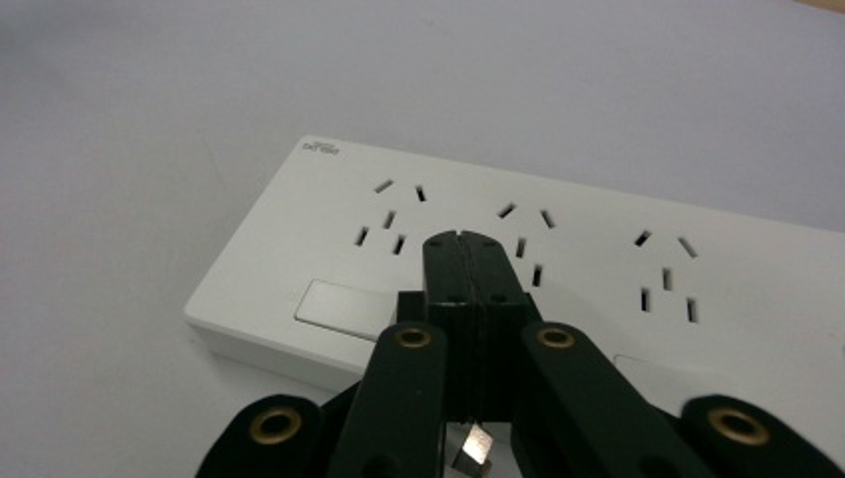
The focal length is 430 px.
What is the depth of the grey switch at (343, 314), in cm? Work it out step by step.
Actual size ≈ 1.3 cm
Endpoints: (339, 331), (350, 288)
Size in pixels = √((350 - 339)² + (331 - 288)²) = 44 px
Depth = focal length · actual size / size in pixels = 430 · 1.3 / 44 = 12.7 cm
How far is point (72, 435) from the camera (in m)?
0.128
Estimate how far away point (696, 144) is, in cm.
20.0
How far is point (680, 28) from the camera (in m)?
0.265
